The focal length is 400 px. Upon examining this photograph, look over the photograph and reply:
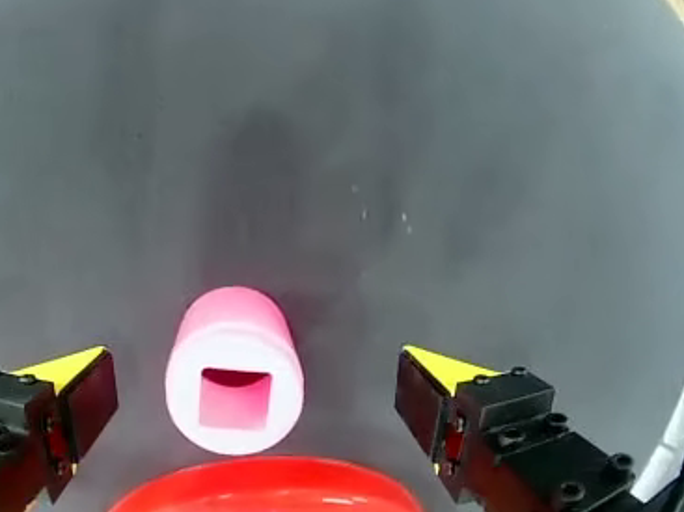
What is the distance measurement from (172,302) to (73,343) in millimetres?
45

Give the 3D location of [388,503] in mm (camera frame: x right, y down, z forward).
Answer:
(24, 103, 140)

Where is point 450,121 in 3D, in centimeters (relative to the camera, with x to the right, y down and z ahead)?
(4.5, -5.3, 15.0)

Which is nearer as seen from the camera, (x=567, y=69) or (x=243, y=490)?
(x=243, y=490)

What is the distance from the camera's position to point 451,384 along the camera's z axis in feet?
0.277

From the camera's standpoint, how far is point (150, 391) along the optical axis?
0.426 ft

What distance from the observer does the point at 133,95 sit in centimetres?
12.0

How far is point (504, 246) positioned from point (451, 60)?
81mm

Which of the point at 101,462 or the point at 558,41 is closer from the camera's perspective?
the point at 101,462

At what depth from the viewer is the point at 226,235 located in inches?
5.22

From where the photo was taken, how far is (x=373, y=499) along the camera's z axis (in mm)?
138

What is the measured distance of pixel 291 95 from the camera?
134 millimetres

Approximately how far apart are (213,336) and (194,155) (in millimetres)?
73

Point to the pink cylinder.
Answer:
(233, 375)

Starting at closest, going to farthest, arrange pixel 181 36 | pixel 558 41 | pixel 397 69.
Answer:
pixel 181 36
pixel 397 69
pixel 558 41

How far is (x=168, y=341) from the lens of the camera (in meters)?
0.130

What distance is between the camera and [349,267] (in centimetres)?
14.4

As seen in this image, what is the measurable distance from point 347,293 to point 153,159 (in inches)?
3.35
